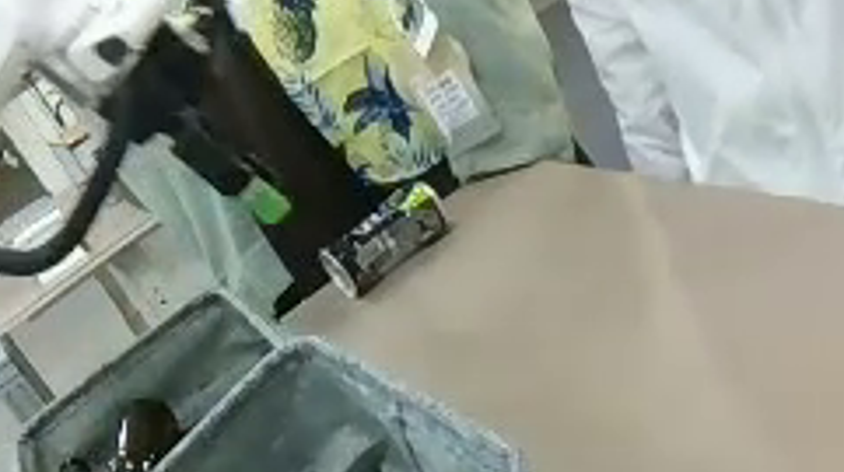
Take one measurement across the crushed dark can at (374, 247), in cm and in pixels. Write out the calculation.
Real size: about 11.1 cm
Edges: (334, 277), (435, 203)
Size in the image = sqrt((435 - 334)^2 + (277 - 203)^2) = 125 px
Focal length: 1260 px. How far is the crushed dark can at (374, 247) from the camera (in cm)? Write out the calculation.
Depth = focal length * real size / size in the image = 1260 * 11.1 / 125 = 111.9 cm
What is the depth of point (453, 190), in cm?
121.3
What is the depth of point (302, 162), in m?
1.28
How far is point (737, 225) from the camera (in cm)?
80.6
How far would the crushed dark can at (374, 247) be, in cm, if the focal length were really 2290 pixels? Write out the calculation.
Depth = focal length * real size / size in the image = 2290 * 11.1 / 125 = 203.4 cm
